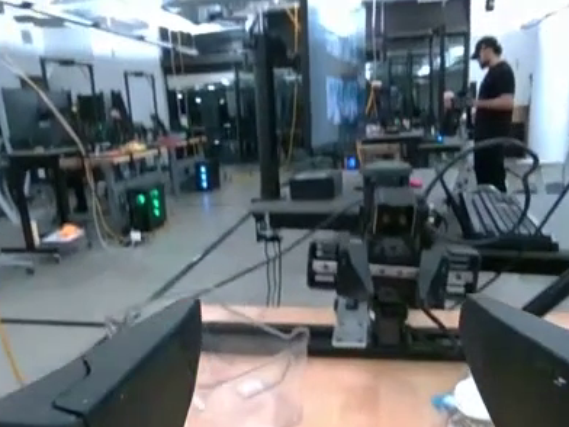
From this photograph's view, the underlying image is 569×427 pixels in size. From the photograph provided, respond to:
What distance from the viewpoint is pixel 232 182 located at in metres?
5.897

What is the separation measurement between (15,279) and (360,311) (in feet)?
11.909

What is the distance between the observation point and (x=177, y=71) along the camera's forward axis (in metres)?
5.572

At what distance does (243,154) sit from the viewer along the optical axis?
18.757 feet

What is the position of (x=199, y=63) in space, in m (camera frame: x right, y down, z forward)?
(-0.997, -1.759, 5.558)

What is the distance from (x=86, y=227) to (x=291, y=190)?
386.9 centimetres

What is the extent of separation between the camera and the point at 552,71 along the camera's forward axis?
15.642 ft

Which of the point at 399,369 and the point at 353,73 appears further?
the point at 353,73

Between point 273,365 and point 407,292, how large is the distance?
0.538 feet

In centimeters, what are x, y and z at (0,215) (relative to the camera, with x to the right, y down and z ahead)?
(-223.3, 1.8, 366.9)

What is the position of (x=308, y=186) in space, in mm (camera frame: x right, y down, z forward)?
(57, -64, 1139)

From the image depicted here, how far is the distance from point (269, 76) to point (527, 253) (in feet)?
2.260

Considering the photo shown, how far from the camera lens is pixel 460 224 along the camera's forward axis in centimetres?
103.1

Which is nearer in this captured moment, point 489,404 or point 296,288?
point 489,404

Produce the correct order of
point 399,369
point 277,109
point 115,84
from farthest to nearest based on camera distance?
point 115,84 → point 277,109 → point 399,369

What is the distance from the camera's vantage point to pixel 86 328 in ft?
9.003

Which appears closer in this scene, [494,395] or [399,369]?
[494,395]

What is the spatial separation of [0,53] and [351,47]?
5.020 meters

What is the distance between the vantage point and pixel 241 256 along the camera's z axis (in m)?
3.859

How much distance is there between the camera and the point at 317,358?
2.264 feet

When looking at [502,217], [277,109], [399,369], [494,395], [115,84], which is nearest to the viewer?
[494,395]

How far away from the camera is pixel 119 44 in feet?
17.606

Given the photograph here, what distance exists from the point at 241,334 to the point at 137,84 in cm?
513.9
